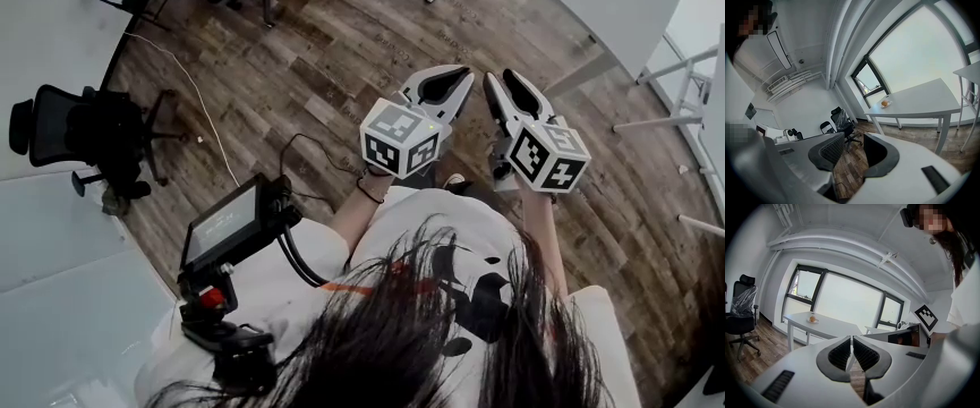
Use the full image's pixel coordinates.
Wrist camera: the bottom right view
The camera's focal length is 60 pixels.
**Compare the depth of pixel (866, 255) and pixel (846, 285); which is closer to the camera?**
Pixel (866, 255).

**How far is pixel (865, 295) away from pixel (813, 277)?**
1.49 metres.

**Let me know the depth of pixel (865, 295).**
1.55 metres.

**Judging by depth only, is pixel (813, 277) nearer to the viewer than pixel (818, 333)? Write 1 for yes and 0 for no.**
0

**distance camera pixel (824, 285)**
1.36 metres.

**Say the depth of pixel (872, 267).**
1.15 metres.

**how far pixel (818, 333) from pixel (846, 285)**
1.25 metres.

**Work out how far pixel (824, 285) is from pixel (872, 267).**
1.20 metres.

